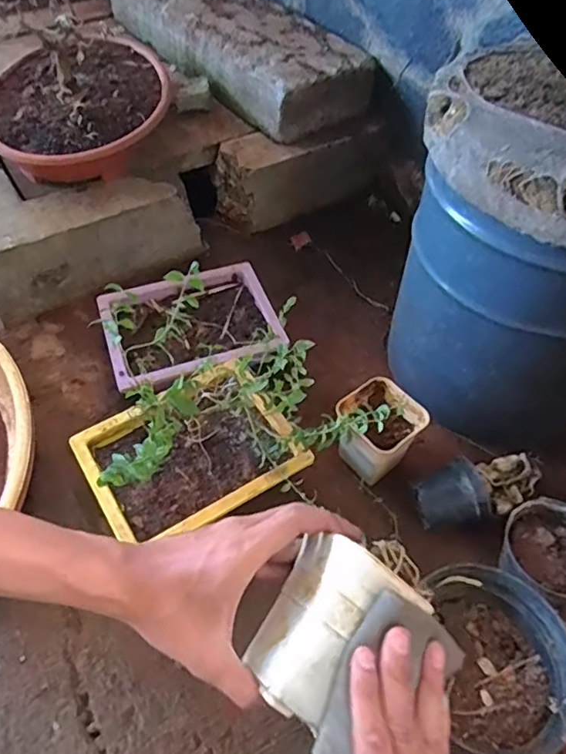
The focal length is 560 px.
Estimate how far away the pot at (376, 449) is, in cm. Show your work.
Edges: (342, 459), (407, 394)
True span ≈ 11.1 cm
Span in pixels = √((407 − 342)² + (459 − 394)²) = 92 px
Depth = focal length × true span / span in pixels = 560 × 11.1 / 92 = 67.6 cm
